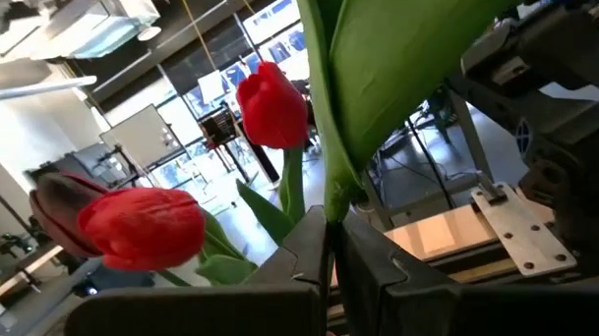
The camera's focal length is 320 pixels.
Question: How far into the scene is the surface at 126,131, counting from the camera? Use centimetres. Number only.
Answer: 466.2

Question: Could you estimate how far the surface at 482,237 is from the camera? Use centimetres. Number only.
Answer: 42.6

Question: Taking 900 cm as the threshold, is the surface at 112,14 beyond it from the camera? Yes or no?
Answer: No.

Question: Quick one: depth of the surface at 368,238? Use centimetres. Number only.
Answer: 7.9

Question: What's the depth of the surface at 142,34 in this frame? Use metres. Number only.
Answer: 4.467

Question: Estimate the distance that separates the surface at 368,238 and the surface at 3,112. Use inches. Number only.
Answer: 208.6

